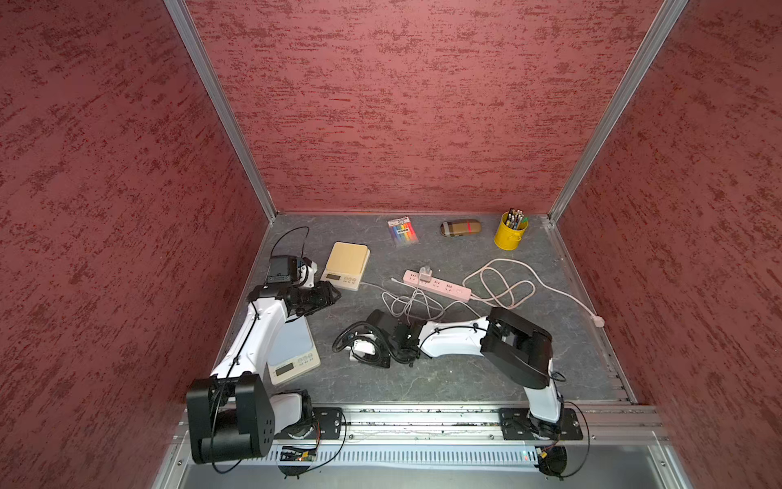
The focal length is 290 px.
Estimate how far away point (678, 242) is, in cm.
71.7
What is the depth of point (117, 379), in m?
0.589
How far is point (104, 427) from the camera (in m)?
0.562
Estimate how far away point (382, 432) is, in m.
0.747
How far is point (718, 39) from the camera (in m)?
0.628
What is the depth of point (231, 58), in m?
0.813
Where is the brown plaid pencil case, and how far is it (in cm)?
(462, 226), 117.7 cm
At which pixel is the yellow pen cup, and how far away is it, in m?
(507, 238), 1.071 m
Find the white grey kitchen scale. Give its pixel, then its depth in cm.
(302, 356), 84.6 cm
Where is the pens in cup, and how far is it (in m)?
(515, 219), 0.992 m
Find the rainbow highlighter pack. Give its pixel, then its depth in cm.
(403, 231), 115.1 cm
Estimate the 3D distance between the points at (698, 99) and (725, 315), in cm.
47.9
